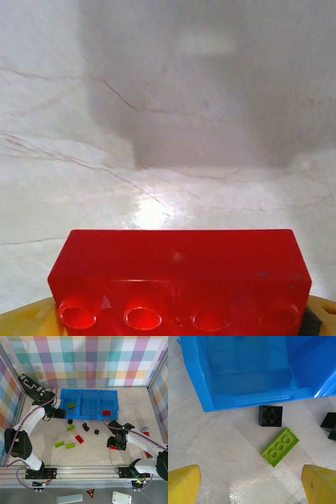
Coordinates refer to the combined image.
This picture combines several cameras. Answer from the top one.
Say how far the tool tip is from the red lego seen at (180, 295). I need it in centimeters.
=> 2 cm
